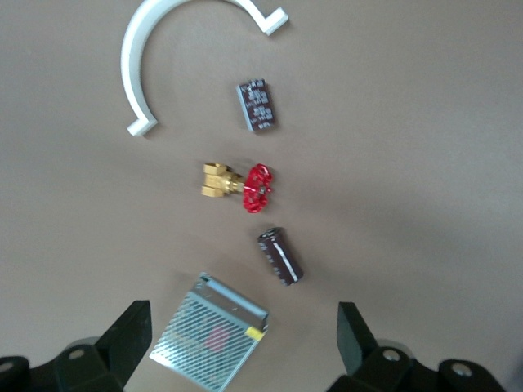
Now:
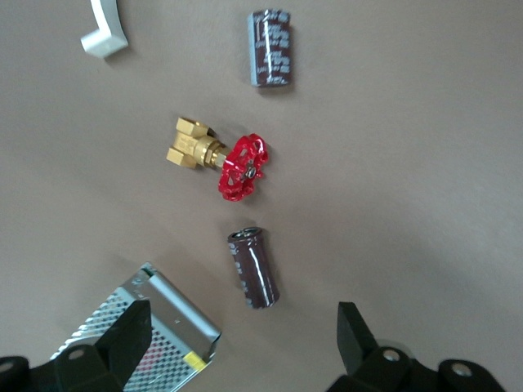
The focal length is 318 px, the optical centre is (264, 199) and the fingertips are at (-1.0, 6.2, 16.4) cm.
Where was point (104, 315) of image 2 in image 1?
[181, 315]
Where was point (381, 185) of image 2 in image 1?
[357, 177]
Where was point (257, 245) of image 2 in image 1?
[279, 240]
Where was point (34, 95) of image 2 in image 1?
[97, 171]
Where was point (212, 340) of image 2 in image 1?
[262, 318]
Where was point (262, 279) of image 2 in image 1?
[288, 263]
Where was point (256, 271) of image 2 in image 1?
[282, 259]
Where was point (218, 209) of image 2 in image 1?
[245, 221]
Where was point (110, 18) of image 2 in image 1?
[144, 109]
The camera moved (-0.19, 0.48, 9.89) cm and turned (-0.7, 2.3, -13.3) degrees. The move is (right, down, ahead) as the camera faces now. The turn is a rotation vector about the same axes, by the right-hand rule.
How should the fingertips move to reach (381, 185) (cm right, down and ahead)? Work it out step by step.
Same point in image 1: (357, 177)
Lens distortion: small
Without the rotation = (357, 177) rotated by (0.7, -2.3, 13.3) degrees = (346, 194)
Parallax in x = 346 - 381 = -35 px
Pixels from centre = 346 - 264 = 82 px
Depth = (focal length * move right - pixels from centre * move ahead) / parallax = (318 * (-0.19) - 82 * 9.89) / (-35) = (-60.42 - 810.98) / (-35) = -871.4 / (-35) = 24.9 cm
Right of the camera = (x - centre x) * depth / focal length = (381 - 264) * 24.9 / 318 = 9.2 cm
Down from the camera = (y - centre y) * depth / focal length = (185 - 199) * 24.9 / 318 = -1.1 cm
Offset = (right, down, depth) - fingertips = (9.2, -1.1, 24.9) - (-1.0, 6.2, 16.4) = (10.2, -7.3, 8.5) cm
Between the fingers? no
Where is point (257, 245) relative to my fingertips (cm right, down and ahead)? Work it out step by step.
Same point in image 1: (279, 240)
Lens distortion: small
Without the rotation = (279, 240) rotated by (0.7, -2.3, 13.3) degrees = (257, 237)
Parallax in y = 237 - 245 = -8 px, too small to triangulate
Depth ~ 25.3 cm
Right of the camera = (x - centre x) * depth / focal length = (257 - 264) * 25.3 / 318 = -0.6 cm
Down from the camera = (y - centre y) * depth / focal length = (245 - 199) * 25.3 / 318 = 3.7 cm
Offset = (right, down, depth) - fingertips = (-0.6, 3.7, 25.3) - (-1.0, 6.2, 16.4) = (0.4, -2.5, 8.9) cm
Between the fingers? no
